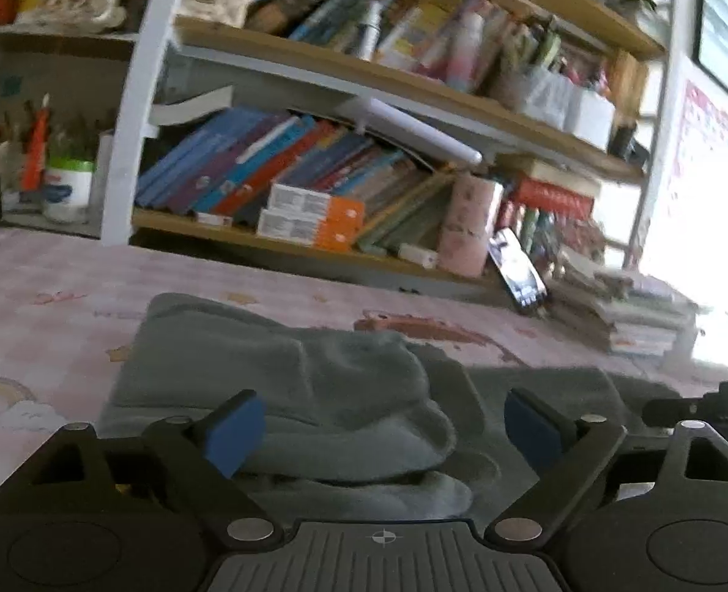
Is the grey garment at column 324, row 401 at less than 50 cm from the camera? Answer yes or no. yes
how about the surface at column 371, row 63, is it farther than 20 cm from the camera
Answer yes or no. yes
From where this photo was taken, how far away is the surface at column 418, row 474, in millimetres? 205 mm
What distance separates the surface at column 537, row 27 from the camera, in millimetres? 660 mm
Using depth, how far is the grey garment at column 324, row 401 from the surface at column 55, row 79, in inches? 36.1 in
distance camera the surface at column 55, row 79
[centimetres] 69.6 cm
